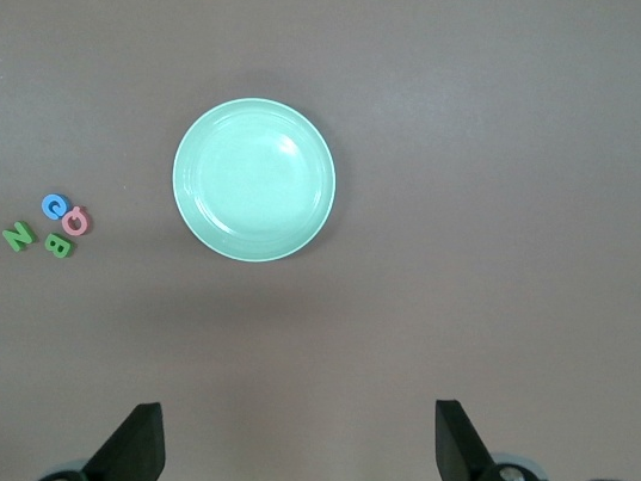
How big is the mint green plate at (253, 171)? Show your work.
Physical span ≈ 19.9 cm
Opposite edges: (254, 98), (254, 260)
Apparent span = 260 − 98 = 162 px
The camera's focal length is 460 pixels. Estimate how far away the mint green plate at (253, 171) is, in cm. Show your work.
Distance from the camera = focal length × physical span / apparent span = 460 × 19.9 / 162 = 56.5 cm
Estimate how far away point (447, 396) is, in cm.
63.5
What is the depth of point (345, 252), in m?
0.603
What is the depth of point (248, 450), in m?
0.656
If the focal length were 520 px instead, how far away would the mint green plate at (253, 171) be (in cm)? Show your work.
Distance from the camera = focal length × physical span / apparent span = 520 × 19.9 / 162 = 63.9 cm
